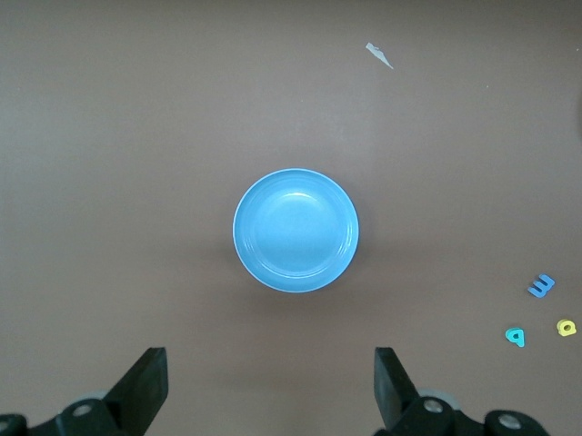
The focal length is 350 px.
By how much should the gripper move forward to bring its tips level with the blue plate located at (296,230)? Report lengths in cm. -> ~40.6 cm
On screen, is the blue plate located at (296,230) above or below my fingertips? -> above
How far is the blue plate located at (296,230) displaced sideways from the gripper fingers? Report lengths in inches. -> right: 0.5 in
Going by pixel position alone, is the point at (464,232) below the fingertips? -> no
